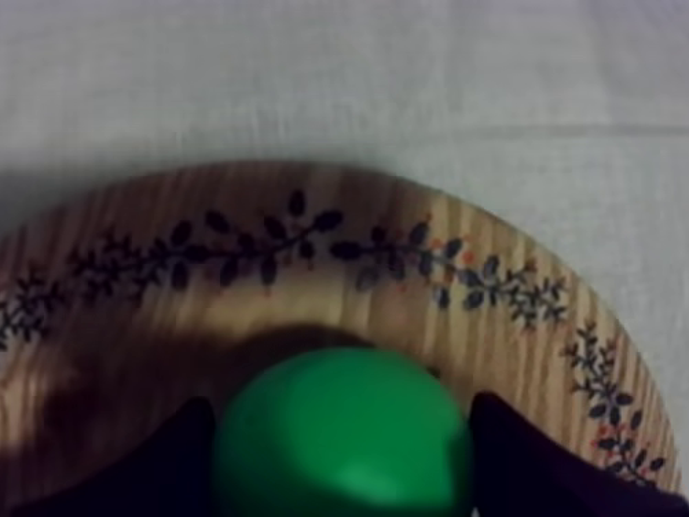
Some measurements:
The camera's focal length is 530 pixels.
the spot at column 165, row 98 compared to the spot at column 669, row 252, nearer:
The spot at column 165, row 98
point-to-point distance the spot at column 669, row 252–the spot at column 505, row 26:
11.5cm
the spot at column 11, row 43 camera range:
15.5cm
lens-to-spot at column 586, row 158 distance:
18.9cm
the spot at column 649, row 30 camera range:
20.6cm
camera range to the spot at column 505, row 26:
18.9cm
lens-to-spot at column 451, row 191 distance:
17.6cm
